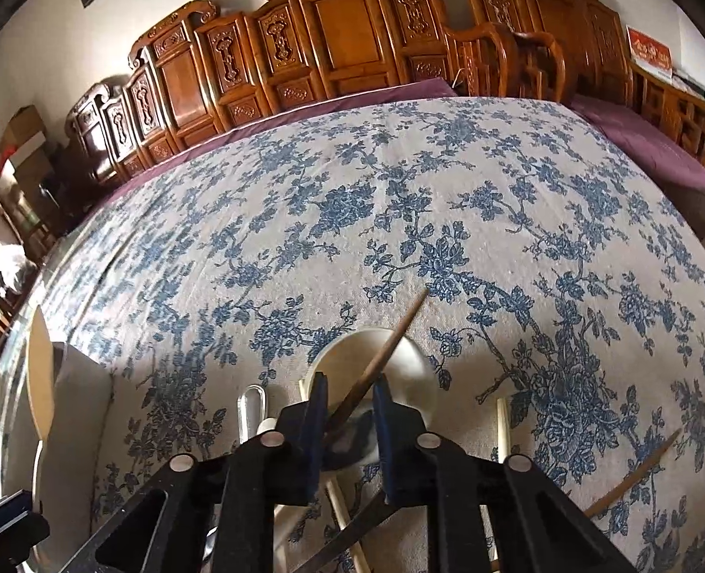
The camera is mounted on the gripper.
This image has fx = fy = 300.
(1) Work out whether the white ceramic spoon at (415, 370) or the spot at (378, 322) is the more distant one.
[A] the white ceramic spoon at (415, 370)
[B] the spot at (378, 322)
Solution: B
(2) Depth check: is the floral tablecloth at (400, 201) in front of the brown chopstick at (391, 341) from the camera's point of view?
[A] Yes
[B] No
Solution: B
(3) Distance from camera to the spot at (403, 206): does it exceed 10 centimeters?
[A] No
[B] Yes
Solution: B
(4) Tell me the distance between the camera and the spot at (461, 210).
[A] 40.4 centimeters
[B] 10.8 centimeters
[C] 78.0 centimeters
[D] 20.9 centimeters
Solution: D
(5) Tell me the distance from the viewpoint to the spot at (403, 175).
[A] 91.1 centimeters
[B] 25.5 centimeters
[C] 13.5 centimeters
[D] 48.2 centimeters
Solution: B
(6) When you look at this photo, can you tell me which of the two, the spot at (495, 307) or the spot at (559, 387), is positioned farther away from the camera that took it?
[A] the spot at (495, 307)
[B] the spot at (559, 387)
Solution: A
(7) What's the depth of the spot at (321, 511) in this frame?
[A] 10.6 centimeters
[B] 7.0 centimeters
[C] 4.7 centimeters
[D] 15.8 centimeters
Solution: A
